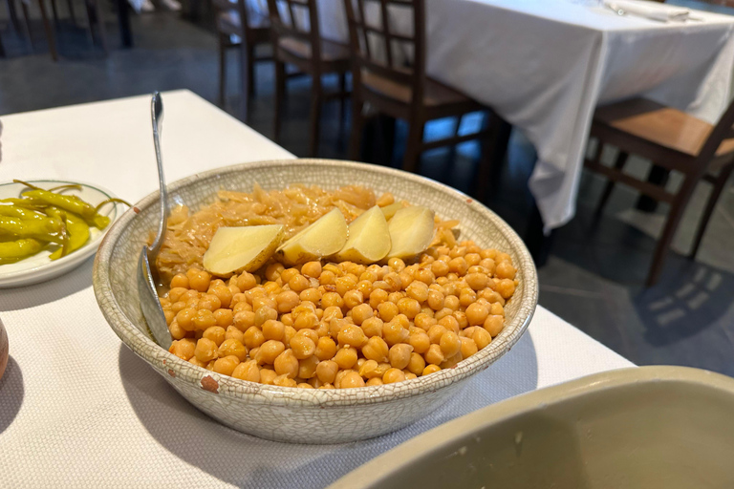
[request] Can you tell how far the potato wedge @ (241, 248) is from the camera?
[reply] 393 millimeters
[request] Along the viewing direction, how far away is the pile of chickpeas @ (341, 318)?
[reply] 357 millimeters
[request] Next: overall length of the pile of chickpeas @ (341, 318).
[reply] 197 millimeters
